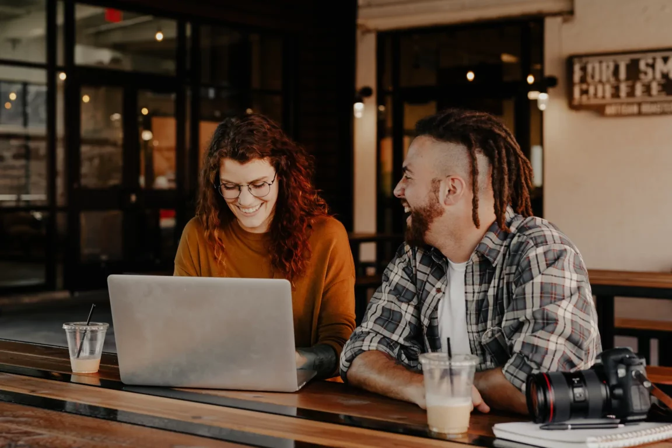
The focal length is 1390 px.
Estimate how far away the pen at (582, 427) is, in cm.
238.1
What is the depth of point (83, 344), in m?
2.853
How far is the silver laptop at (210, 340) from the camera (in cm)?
261.6
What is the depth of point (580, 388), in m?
2.384
